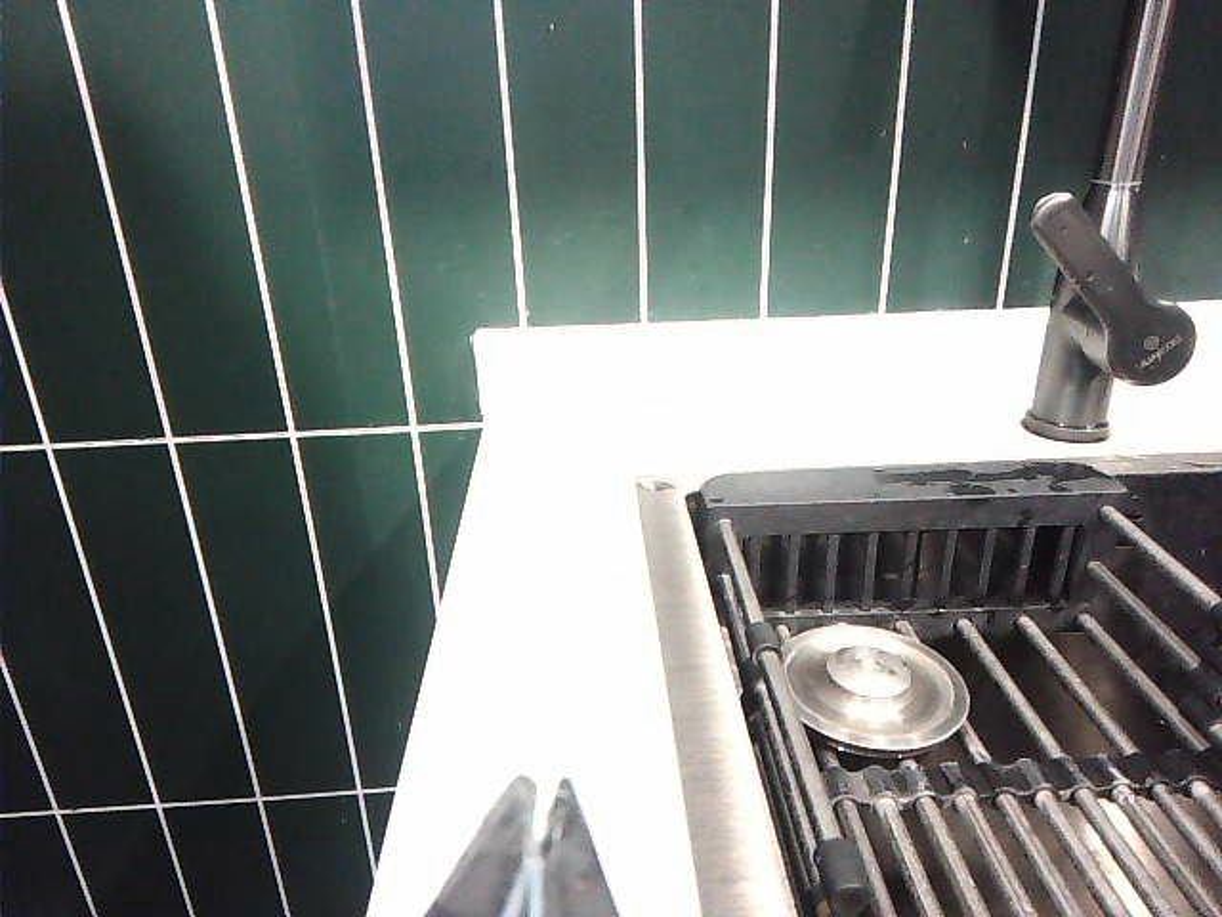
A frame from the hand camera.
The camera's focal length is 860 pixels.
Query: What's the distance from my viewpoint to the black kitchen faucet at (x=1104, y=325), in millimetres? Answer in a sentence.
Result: The camera depth at the black kitchen faucet at (x=1104, y=325) is 429 mm.
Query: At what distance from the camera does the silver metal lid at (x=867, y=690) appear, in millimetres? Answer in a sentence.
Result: The image puts the silver metal lid at (x=867, y=690) at a depth of 382 mm.
